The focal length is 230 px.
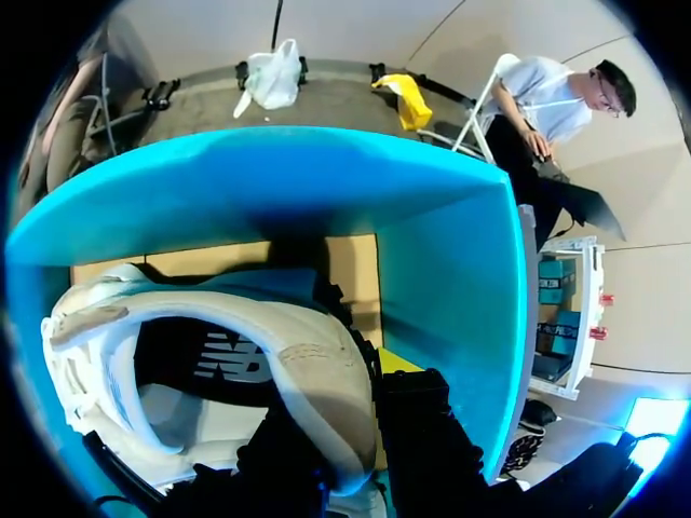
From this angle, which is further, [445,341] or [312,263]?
[312,263]

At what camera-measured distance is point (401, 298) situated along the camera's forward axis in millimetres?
168

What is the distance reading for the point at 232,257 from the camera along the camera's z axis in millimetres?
160

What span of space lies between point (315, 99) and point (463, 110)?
3.963 ft

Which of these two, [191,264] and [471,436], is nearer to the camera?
[471,436]

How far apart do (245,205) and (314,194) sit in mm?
29

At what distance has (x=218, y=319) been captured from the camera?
70 millimetres

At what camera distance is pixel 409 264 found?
0.500 feet

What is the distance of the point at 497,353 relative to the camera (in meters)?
0.084

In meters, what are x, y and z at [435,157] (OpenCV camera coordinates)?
(0.023, -0.034, 0.063)

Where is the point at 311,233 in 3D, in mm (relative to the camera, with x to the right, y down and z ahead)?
(-36, -23, 162)

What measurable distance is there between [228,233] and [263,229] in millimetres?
24

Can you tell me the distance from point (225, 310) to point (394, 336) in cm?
14.1

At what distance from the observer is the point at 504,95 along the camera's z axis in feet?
1.992

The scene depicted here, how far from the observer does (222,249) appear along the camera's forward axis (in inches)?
6.19

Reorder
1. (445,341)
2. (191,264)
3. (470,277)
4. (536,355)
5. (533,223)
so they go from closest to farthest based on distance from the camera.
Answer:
(470,277) → (445,341) → (191,264) → (533,223) → (536,355)

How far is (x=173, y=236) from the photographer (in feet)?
0.333
